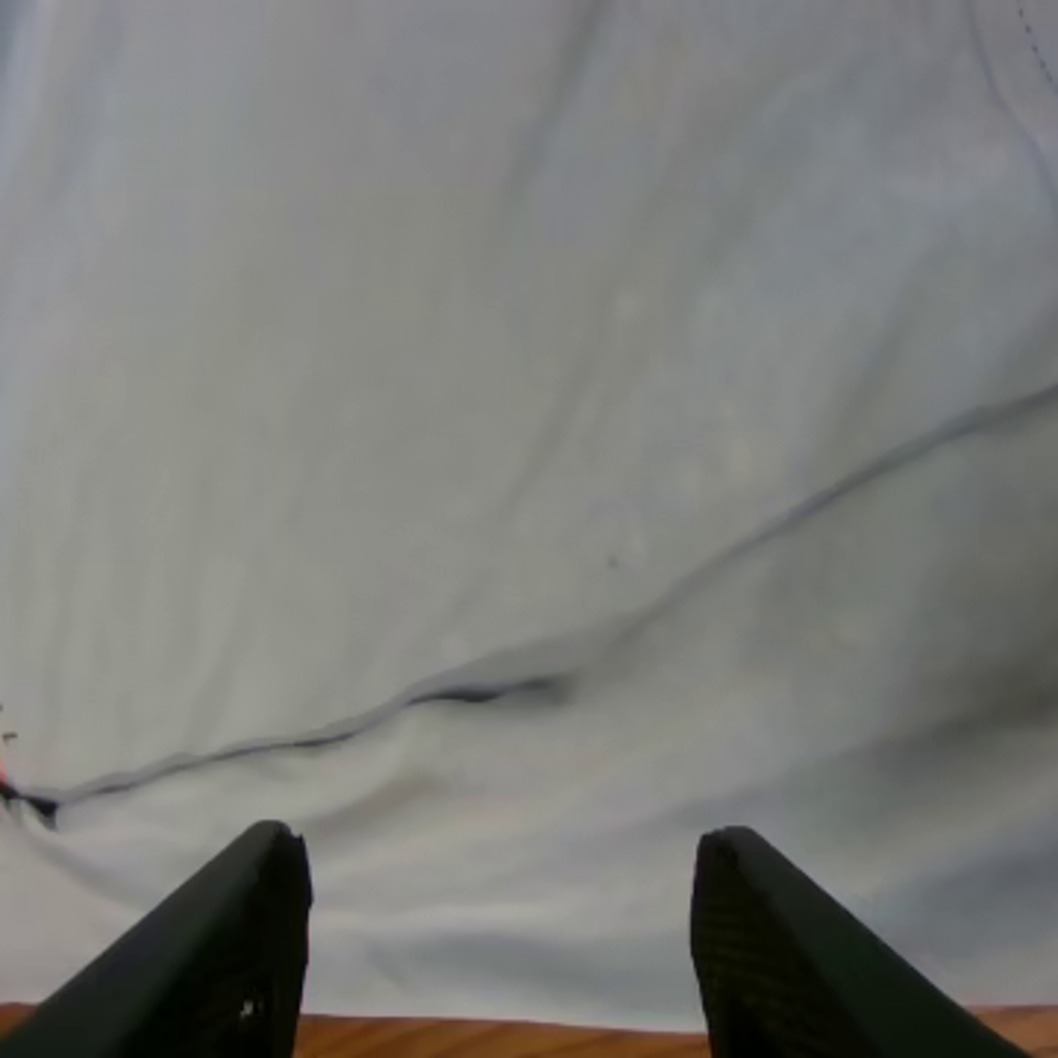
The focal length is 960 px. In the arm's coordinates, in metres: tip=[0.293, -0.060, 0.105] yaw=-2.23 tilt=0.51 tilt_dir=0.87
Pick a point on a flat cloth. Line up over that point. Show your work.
Flat cloth: at (536, 386)
Spot straight below the gripper: (788, 502)
Offset right in the picture ≈ -0.057 m
Offset up in the picture ≈ 0.015 m
Picture right, in the arm's axes = (cos(yaw), sin(yaw)) = (cos(-2.23), sin(-2.23)) = (-0.612, -0.790)
Picture up, in the arm's axes = (-sin(yaw), cos(yaw)) = (0.790, -0.612)
Move = offset right × picture right + offset up × picture up = -0.057 × (-0.612, -0.790) + 0.015 × (0.790, -0.612) = (0.047, 0.036) m
Goal = tip + move = (0.293, -0.060) + (0.047, 0.036) = (0.340, -0.024) m
Length of the move = √(0.047² + 0.036²) = 0.059 m
Already lined up (within 0.02 m)? 0.059 ≥ 0.02, so no
